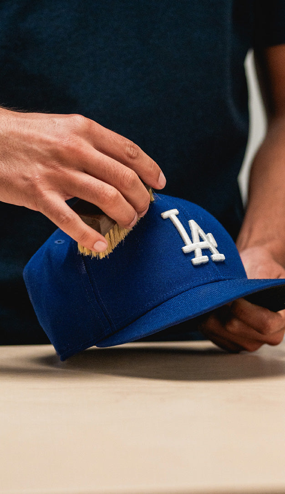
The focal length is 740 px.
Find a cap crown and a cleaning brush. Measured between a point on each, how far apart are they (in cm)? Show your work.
Cap crown: pixel (129, 271), depth ~ 63.9 cm
Cleaning brush: pixel (102, 225), depth ~ 61.1 cm
Offset in the image plane ~ 4.5 cm
Depth offset = 63.9 - 61.1 = 2.8 cm
Total distance = sqrt(offset in the image plane**2 + depth offset**2) = sqrt(4.5**2 + 2.8**2) = 5.3 cm
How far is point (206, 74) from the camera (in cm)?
90.5
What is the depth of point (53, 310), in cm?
66.4
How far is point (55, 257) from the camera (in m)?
0.68
